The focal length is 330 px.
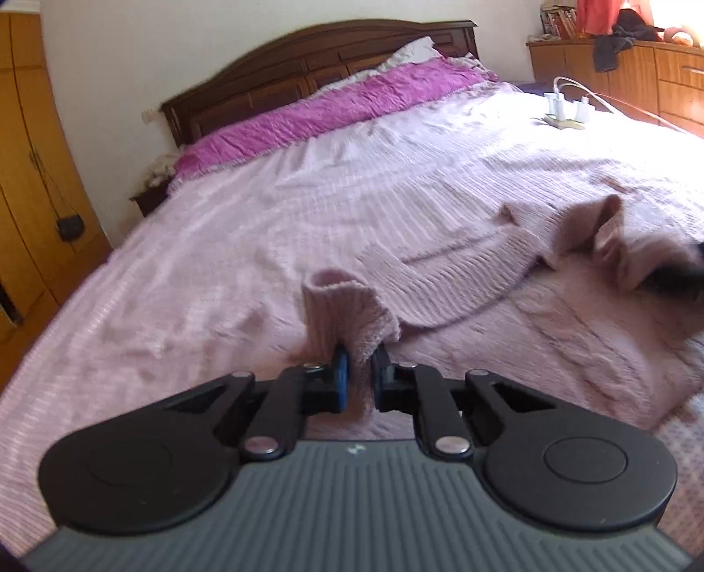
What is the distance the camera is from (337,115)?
4.377 ft

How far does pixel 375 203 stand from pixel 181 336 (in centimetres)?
30.7

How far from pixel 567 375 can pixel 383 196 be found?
372 millimetres

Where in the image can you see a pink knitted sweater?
(477,275)

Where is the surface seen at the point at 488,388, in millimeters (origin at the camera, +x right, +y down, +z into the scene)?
(38, 33, 83)

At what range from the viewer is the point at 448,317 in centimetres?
19.0

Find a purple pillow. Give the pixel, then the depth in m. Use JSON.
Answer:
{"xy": [335, 110], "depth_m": 1.341}

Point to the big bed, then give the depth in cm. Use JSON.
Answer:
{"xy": [308, 229], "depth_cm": 43.6}

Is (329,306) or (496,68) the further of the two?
(496,68)

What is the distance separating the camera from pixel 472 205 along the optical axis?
1.211 feet

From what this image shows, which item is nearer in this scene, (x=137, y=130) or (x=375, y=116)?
(x=375, y=116)

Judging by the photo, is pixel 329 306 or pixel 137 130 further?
pixel 137 130

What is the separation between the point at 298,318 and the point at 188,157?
1.400 m

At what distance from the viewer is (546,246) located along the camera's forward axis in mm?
227

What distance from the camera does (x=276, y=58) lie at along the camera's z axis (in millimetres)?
1637

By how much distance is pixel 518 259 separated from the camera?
8.14 inches

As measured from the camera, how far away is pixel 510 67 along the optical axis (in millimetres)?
1846

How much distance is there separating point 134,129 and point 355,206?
84.55 inches

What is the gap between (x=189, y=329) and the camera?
0.959ft

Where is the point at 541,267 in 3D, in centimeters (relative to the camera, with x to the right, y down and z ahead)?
(14.2, -0.4, 22.1)
